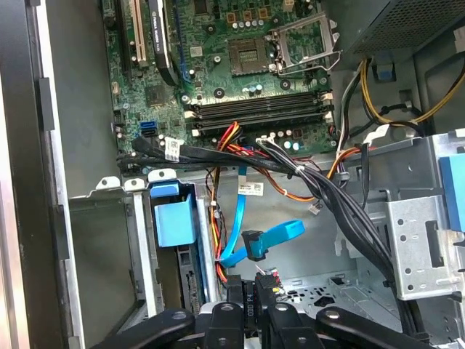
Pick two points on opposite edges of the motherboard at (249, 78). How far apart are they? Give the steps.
Actual size ≈ 24.6 cm
Opposite edges: (110, 78), (328, 78)
Apparent size = 328 - 110 = 218 px
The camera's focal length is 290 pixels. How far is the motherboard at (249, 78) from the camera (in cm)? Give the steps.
Depth = focal length × actual size / apparent size = 290 × 24.6 / 218 = 32.7 cm
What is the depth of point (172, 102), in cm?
32.3
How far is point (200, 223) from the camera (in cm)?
19.0
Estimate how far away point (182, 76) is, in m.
0.311
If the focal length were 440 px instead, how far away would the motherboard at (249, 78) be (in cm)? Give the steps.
Depth = focal length × actual size / apparent size = 440 × 24.6 / 218 = 49.7 cm
